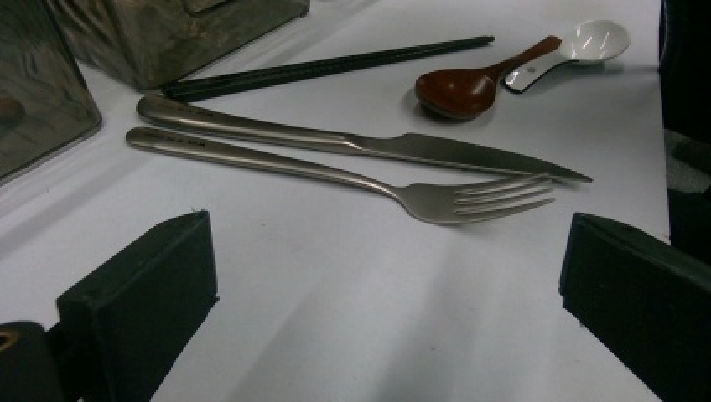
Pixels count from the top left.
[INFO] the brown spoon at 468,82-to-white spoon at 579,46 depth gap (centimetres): 5.7
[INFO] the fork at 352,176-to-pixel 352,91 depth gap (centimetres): 5.1
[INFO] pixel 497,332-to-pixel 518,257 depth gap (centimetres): 2.3
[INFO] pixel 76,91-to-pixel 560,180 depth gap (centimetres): 3.7
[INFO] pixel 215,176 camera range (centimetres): 16.5
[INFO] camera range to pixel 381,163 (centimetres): 18.3
